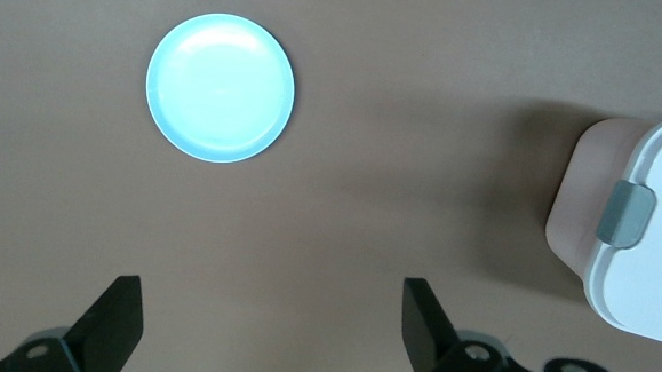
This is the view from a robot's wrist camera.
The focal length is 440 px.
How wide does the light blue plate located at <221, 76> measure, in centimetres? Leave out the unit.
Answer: 18.6
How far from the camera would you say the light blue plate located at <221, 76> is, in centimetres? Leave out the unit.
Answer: 56.2
